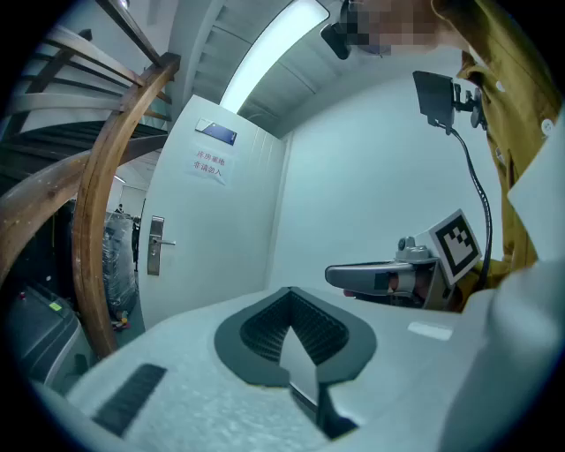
Q1. How far does point (x=368, y=282) lie from the point of view of this shot?
A1. 12 centimeters.

Q2. Point (x=372, y=221) is how far from the camera?
A2. 55 centimeters.

Q3. From the camera, how far is point (x=183, y=264)?
A3. 66 centimeters.

